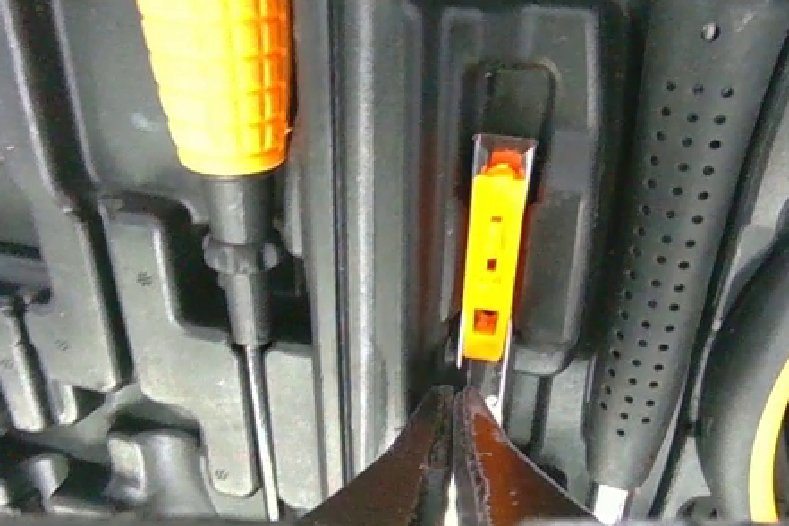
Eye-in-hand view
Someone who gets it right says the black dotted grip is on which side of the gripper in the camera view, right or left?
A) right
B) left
A
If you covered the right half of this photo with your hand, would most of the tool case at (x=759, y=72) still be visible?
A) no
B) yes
A
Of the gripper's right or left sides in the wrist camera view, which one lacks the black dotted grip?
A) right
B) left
B
